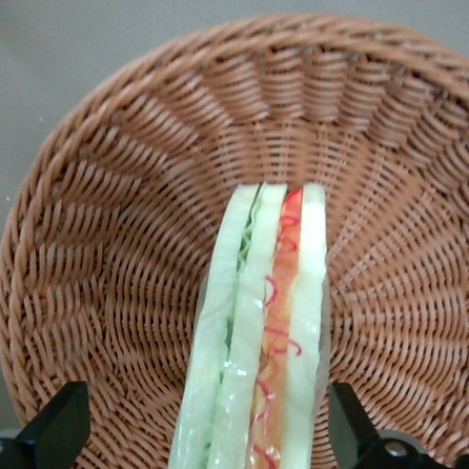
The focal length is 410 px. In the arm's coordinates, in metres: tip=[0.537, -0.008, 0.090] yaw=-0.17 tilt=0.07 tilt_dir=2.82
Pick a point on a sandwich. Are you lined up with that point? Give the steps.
Sandwich: at (261, 347)
Spot straight below the gripper: (212, 388)
Gap right in the picture ≈ 0.020 m
Gap up in the picture ≈ 0.020 m
Picture right, in the arm's axes = (cos(yaw), sin(yaw)) = (cos(-0.17), sin(-0.17)) = (0.986, -0.169)
Picture up, in the arm's axes = (-sin(yaw), cos(yaw)) = (0.169, 0.986)
Move = gap right × picture right + gap up × picture up = 0.020 × (0.986, -0.169) + 0.020 × (0.169, 0.986) = (0.023, 0.016) m
Goal = tip + move = (0.537, -0.008) + (0.023, 0.016) = (0.560, 0.008) m
Distance to move = √(0.023² + 0.016²) = 0.028 m
Lined up (within 0.02 m)? 0.028 ≥ 0.02, so no
